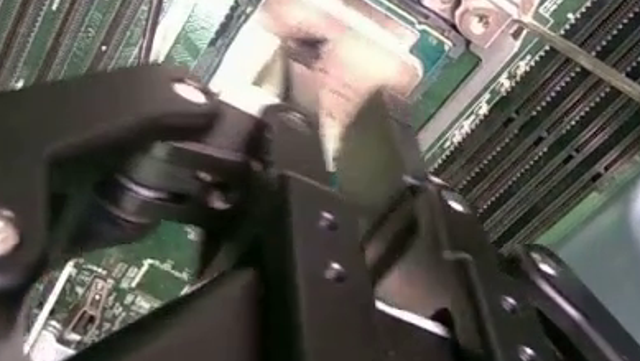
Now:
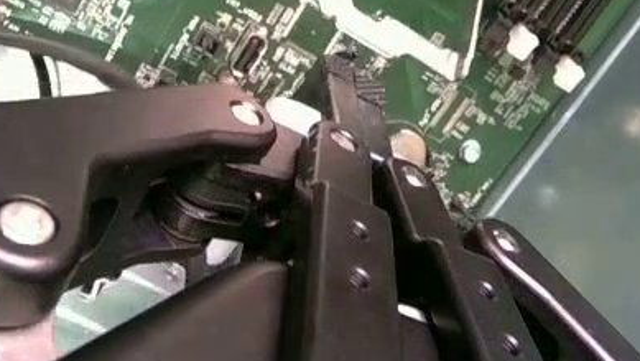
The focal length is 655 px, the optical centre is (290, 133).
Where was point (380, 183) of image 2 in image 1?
moved
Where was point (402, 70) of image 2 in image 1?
hidden
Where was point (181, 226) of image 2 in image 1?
moved
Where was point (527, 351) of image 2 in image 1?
on the gripper
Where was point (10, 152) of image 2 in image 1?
on the gripper
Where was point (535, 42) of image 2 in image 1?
hidden
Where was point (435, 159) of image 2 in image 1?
out of view
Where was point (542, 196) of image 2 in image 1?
out of view
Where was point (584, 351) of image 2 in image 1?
on the gripper
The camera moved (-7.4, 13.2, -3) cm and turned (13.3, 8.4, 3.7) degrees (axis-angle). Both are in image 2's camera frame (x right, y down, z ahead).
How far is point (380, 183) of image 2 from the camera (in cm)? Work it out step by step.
In image 1: it moved, so can't triangulate
Estimated depth ≈ 13.0 cm
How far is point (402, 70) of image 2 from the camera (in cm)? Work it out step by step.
In image 1: hidden, so can't triangulate
Estimated depth ≈ 22.3 cm
